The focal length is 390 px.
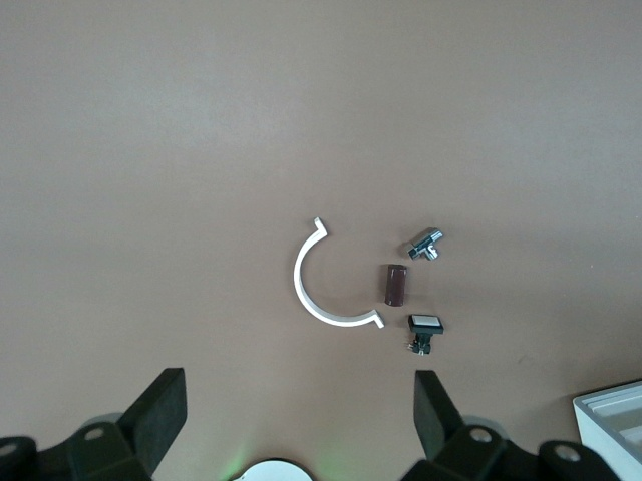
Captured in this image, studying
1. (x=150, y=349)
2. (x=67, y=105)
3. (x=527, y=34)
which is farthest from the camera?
(x=150, y=349)

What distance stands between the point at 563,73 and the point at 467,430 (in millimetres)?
609

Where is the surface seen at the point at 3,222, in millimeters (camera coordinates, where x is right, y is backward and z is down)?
(-517, -622, -35)

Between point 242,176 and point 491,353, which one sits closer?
point 242,176

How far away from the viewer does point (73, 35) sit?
1.837 feet

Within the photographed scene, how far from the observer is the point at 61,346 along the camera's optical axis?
664 millimetres

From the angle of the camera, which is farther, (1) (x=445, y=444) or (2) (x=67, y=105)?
(2) (x=67, y=105)

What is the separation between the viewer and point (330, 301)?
2.074 feet

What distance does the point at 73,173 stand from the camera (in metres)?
0.602

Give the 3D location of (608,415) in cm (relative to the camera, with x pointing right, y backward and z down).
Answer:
(46.0, -62.5, 27.7)

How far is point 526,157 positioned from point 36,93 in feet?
2.424

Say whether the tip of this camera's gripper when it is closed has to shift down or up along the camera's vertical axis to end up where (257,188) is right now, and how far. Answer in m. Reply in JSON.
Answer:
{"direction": "up", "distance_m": 0.148}

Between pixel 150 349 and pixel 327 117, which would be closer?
pixel 327 117

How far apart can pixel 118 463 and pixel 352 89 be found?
55.3 centimetres

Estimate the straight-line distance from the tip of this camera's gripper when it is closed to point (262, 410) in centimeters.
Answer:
57.0

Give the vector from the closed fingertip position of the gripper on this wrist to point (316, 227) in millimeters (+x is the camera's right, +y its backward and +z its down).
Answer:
(-2, -444, -88)

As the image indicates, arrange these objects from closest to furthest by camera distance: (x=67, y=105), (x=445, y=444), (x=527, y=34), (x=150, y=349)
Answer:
(x=445, y=444)
(x=527, y=34)
(x=67, y=105)
(x=150, y=349)

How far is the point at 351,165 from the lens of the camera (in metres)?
0.587

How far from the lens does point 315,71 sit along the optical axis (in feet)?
1.839

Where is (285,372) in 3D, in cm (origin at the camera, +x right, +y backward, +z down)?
(-6.6, -66.1, 21.7)

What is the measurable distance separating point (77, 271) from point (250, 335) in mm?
303

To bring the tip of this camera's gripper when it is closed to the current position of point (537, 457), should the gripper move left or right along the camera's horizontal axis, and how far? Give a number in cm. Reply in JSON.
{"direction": "right", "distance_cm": 6.7}

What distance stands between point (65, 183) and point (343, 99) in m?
0.452

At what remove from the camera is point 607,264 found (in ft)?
1.985

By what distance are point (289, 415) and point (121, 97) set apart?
1.907ft

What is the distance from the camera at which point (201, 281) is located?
0.632 metres

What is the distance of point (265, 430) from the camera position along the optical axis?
2.251ft
